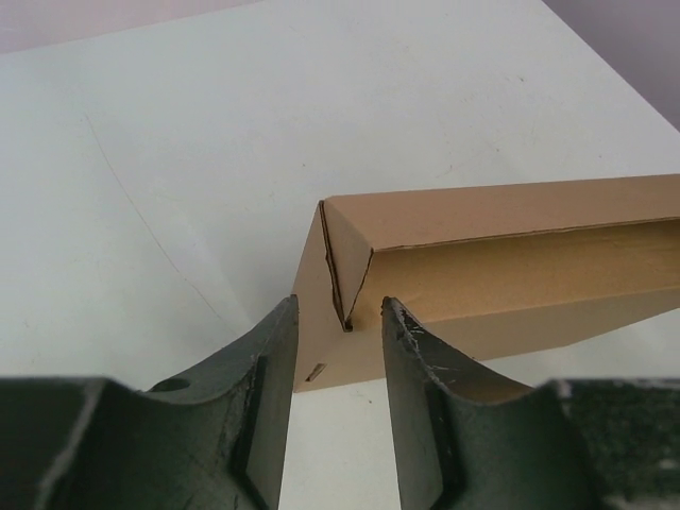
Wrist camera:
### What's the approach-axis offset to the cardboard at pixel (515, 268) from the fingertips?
about 1.8 in

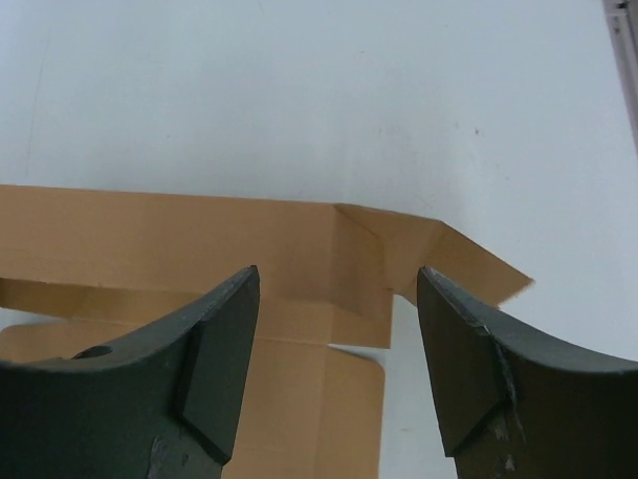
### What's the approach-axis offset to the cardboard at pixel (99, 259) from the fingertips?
about 2.3 in

